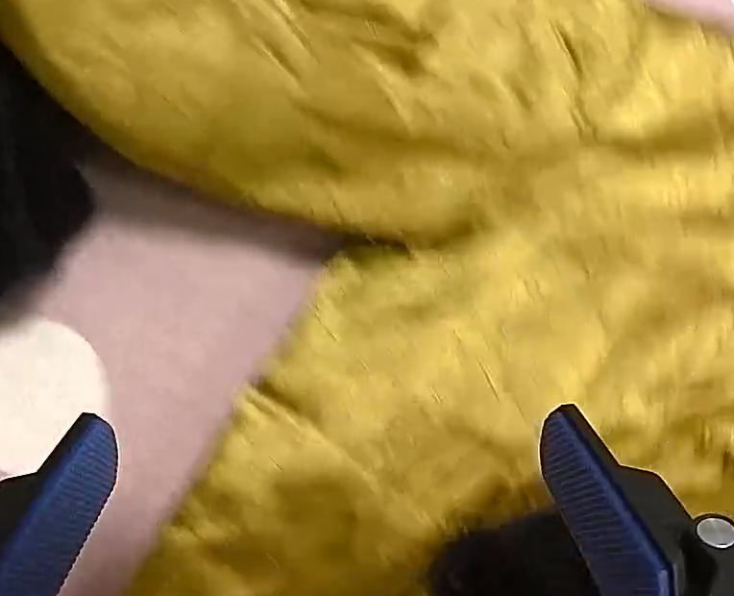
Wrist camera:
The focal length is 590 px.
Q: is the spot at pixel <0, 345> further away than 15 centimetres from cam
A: Yes.
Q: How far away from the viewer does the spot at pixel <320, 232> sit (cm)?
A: Approximately 28.7 centimetres.
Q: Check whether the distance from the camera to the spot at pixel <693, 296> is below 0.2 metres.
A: No.
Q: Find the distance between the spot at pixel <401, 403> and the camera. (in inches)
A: Approximately 9.3 inches.
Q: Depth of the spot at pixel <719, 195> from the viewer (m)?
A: Approximately 0.300 metres.
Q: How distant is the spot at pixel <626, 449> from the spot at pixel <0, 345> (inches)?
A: Approximately 12.1 inches.
